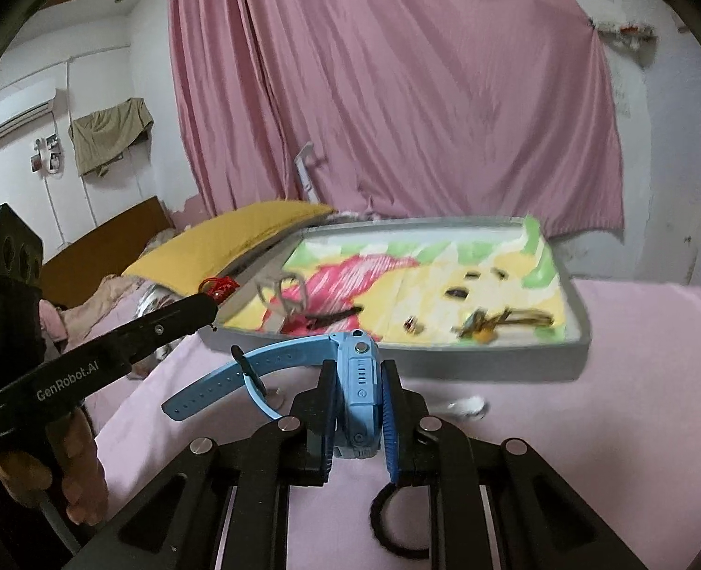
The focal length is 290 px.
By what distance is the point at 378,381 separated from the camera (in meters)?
0.108

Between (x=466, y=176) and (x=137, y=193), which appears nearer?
(x=466, y=176)

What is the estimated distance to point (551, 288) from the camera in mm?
222

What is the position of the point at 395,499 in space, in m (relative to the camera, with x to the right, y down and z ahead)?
(0.024, 0.115, 0.121)

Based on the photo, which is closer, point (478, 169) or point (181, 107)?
point (478, 169)

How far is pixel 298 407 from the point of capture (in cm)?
8.9

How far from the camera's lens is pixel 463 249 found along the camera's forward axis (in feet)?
1.141

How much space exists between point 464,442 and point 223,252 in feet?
2.089

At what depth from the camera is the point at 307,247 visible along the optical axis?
441mm

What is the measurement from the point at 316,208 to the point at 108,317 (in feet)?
5.055

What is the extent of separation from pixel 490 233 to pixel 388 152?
1.041m

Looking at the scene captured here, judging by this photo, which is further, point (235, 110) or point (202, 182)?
point (202, 182)

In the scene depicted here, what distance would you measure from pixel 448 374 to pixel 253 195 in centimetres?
174.8

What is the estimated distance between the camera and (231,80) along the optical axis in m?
1.223

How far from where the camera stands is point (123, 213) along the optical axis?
179.6 centimetres

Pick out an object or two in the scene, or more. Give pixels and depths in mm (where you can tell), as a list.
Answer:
- yellow bead [484, 335]: 194 mm
- tray [492, 363]: 160 mm
- black hair band [399, 527]
- pink cover [608, 401]
- blue watch [357, 392]: 102 mm
- white clip [467, 406]: 154 mm

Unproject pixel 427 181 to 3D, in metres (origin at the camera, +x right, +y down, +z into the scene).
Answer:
(0.354, -0.479, 1.233)

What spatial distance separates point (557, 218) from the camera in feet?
3.334
